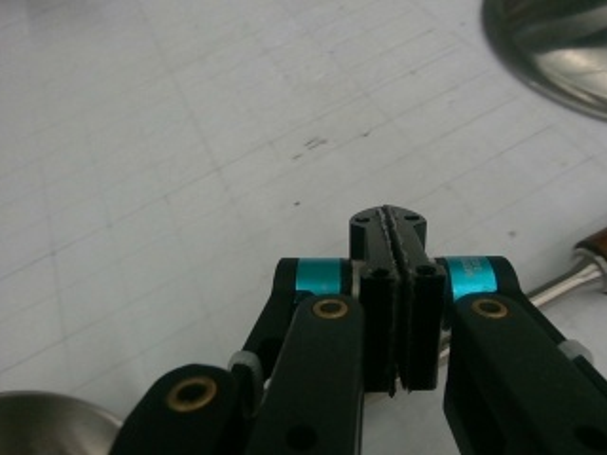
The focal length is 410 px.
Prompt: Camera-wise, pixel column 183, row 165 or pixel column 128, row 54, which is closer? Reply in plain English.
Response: Pixel column 183, row 165, it seems.

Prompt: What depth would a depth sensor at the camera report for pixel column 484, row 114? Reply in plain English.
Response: Looks like 15.7cm.

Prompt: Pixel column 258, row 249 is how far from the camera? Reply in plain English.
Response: About 15.0cm from the camera.

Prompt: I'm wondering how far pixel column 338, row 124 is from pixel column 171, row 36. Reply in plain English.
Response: Around 12.5cm.

